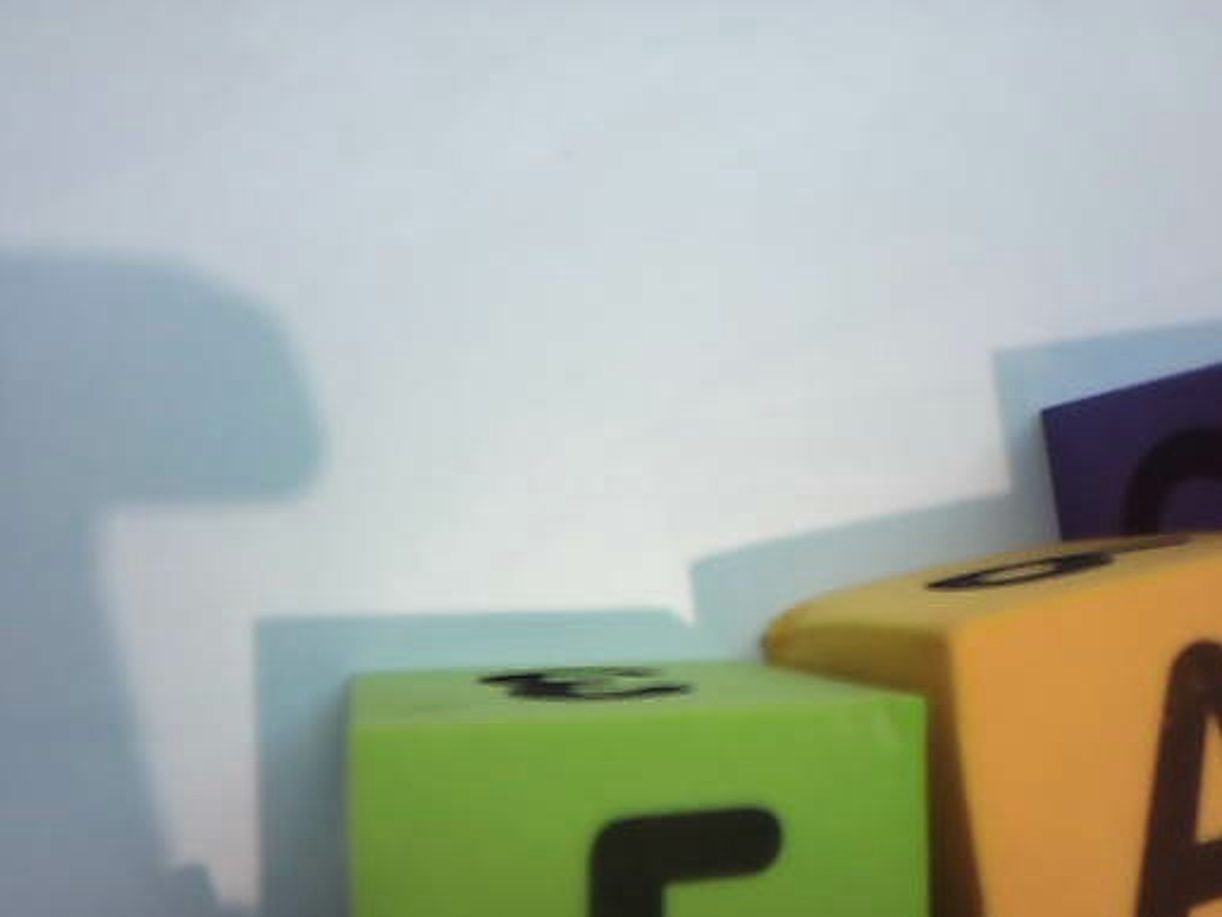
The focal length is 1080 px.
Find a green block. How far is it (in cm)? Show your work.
Location: (640, 899)
Opposite edges: (354, 903), (927, 903)
Span in pixels = 927 - 354 = 573 px
Real span: about 4.9 cm
Distance from the camera = focal length * real span / span in pixels = 1080 * 4.9 / 573 = 9.2 cm
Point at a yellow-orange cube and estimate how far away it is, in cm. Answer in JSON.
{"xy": [1165, 834], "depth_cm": 10.5}
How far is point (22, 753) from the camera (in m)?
0.120
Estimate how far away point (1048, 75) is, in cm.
16.0
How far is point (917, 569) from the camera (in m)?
0.153
